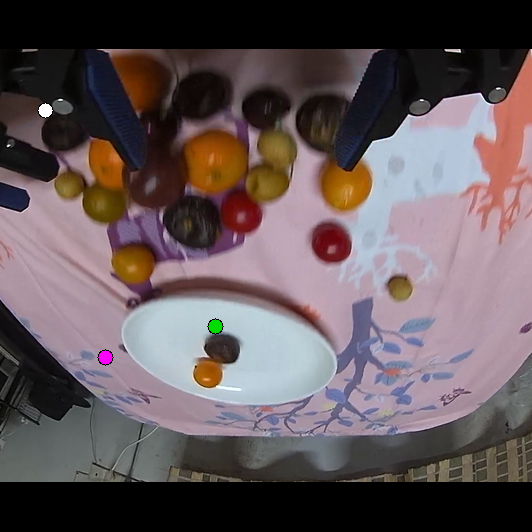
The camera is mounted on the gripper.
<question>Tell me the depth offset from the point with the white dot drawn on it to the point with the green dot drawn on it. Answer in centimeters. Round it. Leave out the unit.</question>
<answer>16</answer>
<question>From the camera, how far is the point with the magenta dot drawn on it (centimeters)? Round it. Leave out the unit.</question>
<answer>44</answer>
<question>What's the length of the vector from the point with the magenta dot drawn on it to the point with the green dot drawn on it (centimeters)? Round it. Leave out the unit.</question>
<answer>26</answer>
